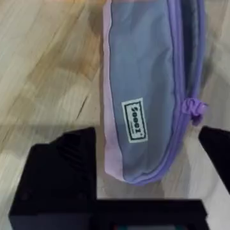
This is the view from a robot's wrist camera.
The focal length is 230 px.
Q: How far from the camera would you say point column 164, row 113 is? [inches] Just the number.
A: 7.5
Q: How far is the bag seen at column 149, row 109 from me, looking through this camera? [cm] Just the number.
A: 20.5
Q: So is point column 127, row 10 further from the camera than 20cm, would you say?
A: yes
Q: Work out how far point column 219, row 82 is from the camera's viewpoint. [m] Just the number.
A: 0.321
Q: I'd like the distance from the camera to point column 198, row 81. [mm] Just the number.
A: 194
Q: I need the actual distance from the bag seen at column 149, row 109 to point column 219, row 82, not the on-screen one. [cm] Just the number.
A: 16.3
